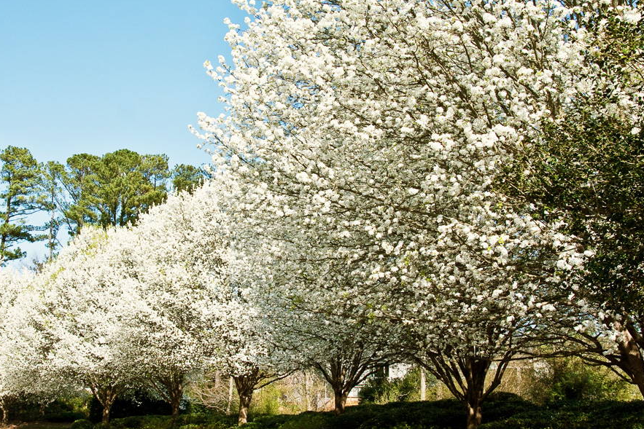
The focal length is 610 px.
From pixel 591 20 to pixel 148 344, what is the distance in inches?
940

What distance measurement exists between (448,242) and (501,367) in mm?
10507

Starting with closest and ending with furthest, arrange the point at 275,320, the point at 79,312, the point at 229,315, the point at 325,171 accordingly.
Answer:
1. the point at 325,171
2. the point at 275,320
3. the point at 229,315
4. the point at 79,312

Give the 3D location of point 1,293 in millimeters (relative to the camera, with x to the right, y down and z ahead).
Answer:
(-22242, 5514, 41456)

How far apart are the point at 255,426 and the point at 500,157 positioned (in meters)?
19.7

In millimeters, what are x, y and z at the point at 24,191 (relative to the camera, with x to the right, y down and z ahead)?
(-30192, -2293, 60708)

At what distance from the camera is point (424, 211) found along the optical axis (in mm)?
9445

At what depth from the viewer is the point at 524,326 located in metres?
11.8

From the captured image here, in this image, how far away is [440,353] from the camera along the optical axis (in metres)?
16.9

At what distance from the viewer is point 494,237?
7.37m

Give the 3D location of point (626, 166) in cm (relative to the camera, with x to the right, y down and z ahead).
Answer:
(303, -48, 627)

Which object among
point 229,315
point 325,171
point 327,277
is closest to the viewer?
point 325,171

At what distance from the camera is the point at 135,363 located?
1106 inches

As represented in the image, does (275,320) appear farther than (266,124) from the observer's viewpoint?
Yes

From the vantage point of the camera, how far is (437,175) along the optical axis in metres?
8.38

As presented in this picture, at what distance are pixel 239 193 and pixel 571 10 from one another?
21.4ft

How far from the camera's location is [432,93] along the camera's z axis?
9.04 meters

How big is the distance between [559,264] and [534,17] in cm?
352

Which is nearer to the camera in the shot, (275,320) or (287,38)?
(287,38)

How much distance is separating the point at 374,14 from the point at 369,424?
13.2 meters

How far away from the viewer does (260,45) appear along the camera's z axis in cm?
1180

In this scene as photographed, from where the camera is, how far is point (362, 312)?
1220cm
